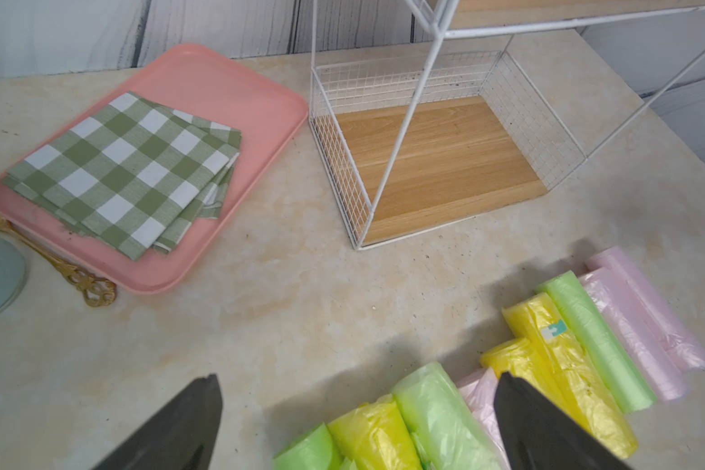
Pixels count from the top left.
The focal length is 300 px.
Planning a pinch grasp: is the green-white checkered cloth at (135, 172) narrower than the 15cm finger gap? nope
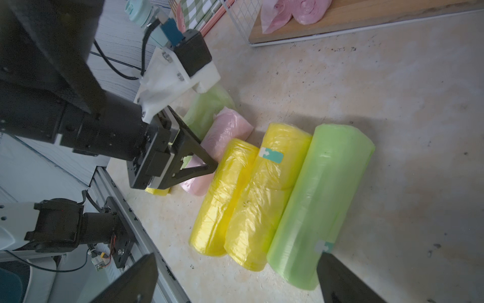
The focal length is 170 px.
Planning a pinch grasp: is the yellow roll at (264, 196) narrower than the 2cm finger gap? nope
